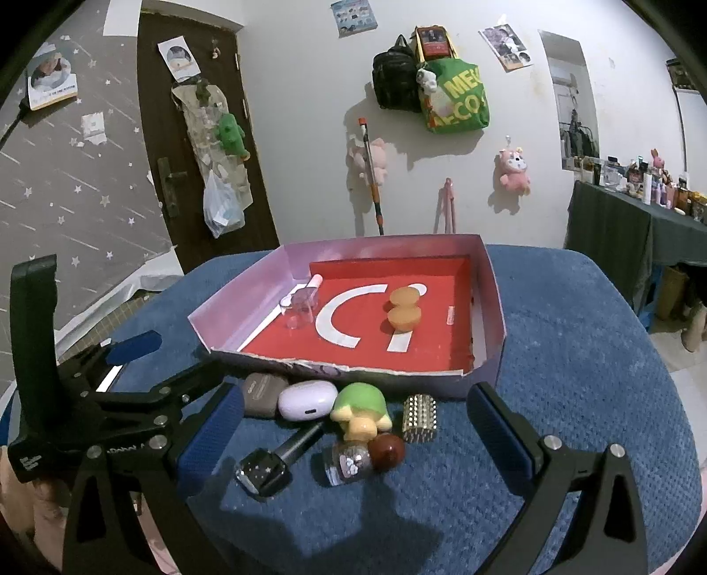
Please report the distance between the lens and the red ball located at [387, 449].
[1] 162 millimetres [2] 246 millimetres
[1] 162 millimetres
How far off is the dark bottle located at [279, 460] from whoever took this picture?
[1] 101 millimetres [2] 168 millimetres
[2] 168 millimetres
how much farther is the brown case located at [263, 394] compared to the small jar located at [347, 462]
[1] 38 millimetres [2] 75 millimetres
[2] 75 millimetres
Estimate how far from the lens the green toy located at [360, 409] is.
[1] 61 millimetres [2] 319 millimetres [3] 106 millimetres [4] 184 millimetres
[4] 184 millimetres
How far into the scene is the studded block located at [420, 418], counting from the camera?
[1] 71 millimetres [2] 177 millimetres [3] 112 millimetres
[2] 177 millimetres
In terms of distance from the camera, does pixel [237, 297] exceed the purple case located at [307, 400]?
[1] Yes [2] No
[1] Yes
what is distance of pixel [495, 497] to the camera
[1] 245 millimetres [2] 467 millimetres [3] 129 millimetres [4] 67 millimetres
[3] 129 millimetres
